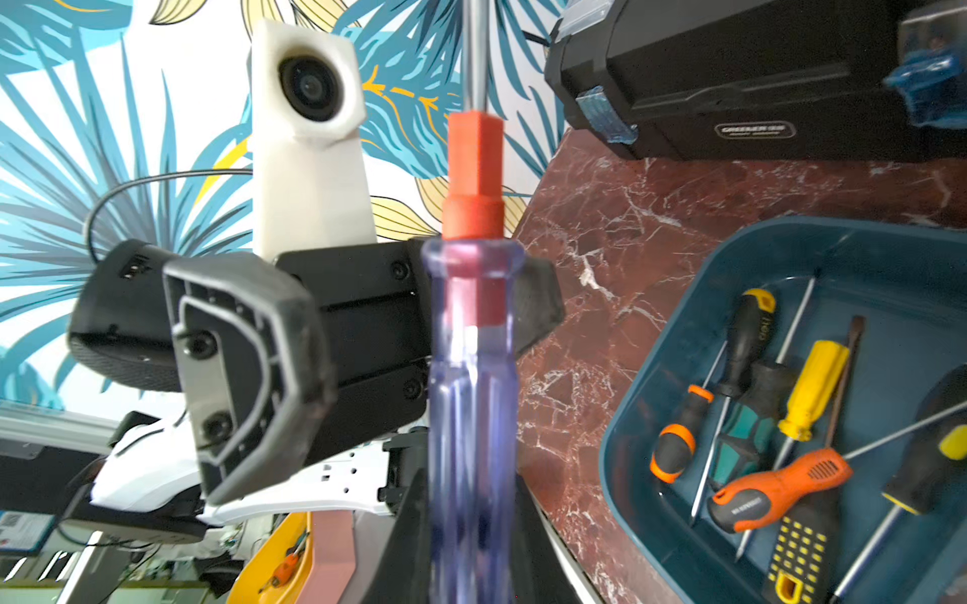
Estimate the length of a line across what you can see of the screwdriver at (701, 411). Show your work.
Real span ≈ 16.6 cm
Edge pixels: (661, 480), (771, 294)
Span in the image = √((771 − 661)² + (480 − 294)²) = 216 px
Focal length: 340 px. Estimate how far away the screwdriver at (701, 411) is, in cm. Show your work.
Distance = focal length × real span ÷ span in the image = 340 × 16.6 ÷ 216 = 26.1 cm
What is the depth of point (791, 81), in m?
0.226
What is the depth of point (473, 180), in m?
0.063
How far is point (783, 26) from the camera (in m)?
0.207
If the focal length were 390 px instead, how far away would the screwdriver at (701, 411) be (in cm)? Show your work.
Distance = focal length × real span ÷ span in the image = 390 × 16.6 ÷ 216 = 30.0 cm
